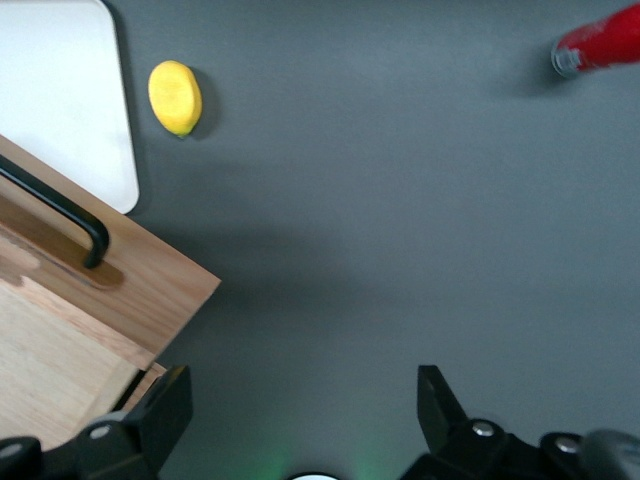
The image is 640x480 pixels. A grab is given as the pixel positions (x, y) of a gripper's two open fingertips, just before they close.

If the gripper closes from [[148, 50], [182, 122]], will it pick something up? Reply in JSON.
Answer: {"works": false, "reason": "finger_hits_object"}

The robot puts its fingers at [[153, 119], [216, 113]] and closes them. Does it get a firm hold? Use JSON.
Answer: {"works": true}

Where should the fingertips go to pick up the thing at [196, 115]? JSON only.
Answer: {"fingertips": [[151, 110], [215, 91]]}

